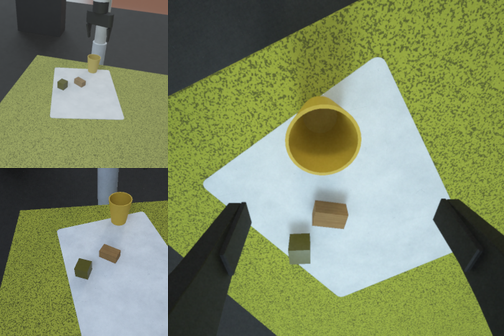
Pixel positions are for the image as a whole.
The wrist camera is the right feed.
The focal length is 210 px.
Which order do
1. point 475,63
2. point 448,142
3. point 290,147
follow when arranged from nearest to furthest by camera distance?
point 290,147 < point 475,63 < point 448,142

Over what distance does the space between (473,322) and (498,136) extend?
1.775 feet

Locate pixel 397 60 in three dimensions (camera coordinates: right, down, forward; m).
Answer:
(0.065, -0.116, 0.231)

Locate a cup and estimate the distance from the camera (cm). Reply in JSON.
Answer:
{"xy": [323, 138], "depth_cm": 24.7}

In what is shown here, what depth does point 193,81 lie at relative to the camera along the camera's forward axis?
0.815m

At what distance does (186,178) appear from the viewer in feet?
0.900

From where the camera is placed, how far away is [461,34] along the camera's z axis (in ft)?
0.742

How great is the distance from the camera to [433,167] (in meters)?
0.306

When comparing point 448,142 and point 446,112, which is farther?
point 448,142

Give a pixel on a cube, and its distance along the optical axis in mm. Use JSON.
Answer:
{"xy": [299, 249], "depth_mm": 320}

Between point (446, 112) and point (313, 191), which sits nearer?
point (446, 112)

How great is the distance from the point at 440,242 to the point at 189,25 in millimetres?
1029

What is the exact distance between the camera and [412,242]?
0.384 meters

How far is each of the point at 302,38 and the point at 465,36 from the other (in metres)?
0.168

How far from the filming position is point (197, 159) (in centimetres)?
26.2

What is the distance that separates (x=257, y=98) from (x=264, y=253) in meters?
0.271

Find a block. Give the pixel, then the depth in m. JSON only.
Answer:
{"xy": [330, 215], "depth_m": 0.296}

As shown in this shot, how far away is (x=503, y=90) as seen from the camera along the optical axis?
262 millimetres

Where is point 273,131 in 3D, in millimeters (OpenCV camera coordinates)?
(-78, -46, 252)

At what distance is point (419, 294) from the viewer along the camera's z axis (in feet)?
1.577
